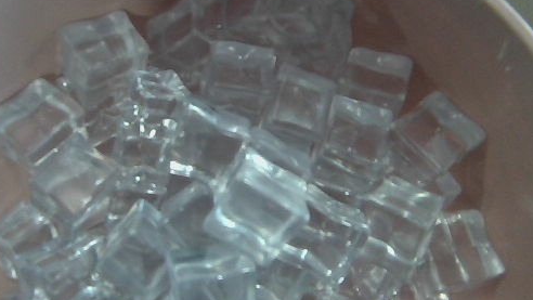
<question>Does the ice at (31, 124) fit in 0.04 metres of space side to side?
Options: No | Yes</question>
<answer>Yes</answer>
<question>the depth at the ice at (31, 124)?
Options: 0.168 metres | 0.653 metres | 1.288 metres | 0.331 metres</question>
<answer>0.168 metres</answer>
